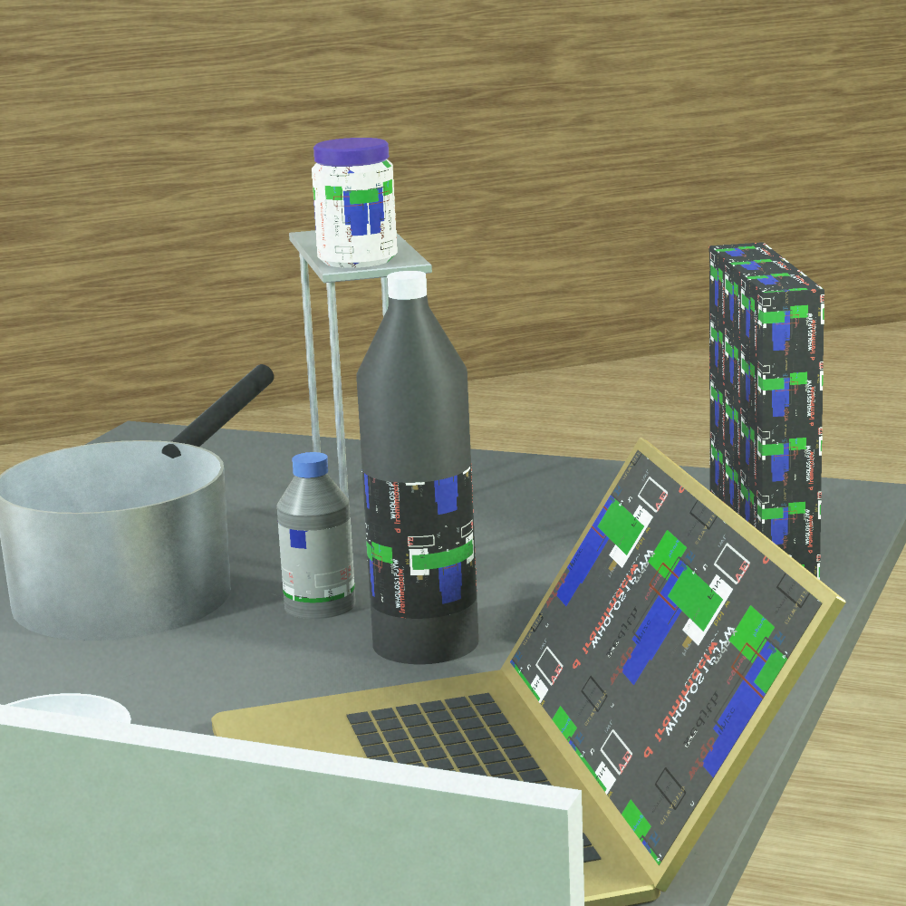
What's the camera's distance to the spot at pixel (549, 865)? Approximately 90 cm.
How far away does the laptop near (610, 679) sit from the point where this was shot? Approximately 137 cm.
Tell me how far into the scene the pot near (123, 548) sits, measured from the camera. Approximately 162 cm.
